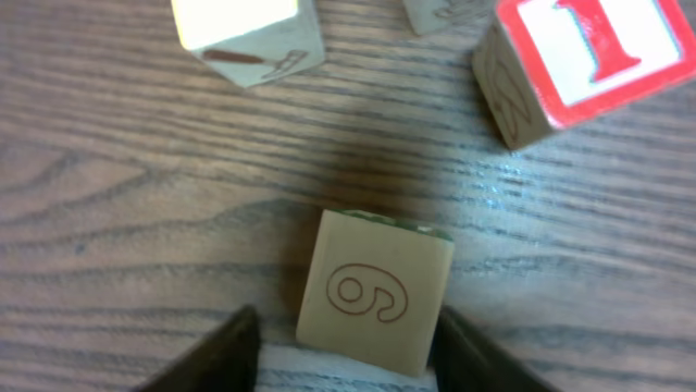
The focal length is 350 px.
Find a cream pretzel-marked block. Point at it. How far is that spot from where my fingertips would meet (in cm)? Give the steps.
Where the fingertips would meet: pixel (344, 324), depth ~ 9.5 cm
Cream pretzel-marked block: pixel (255, 37), depth ~ 8.5 cm
Forward = object depth - fingertip depth = 8.5 - 9.5 = -1.0 cm
Right of the fingertips ~ -2.2 cm
Down from the fingertips ~ -7.3 cm
Straight-line distance = sqrt(forward**2 + right**2 + down**2) = sqrt((-1.0)**2 + (-2.2)**2 + (-7.3)**2) = 7.7 cm
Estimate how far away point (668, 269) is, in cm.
9.1
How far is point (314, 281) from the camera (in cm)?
7.8
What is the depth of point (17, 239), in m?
0.128
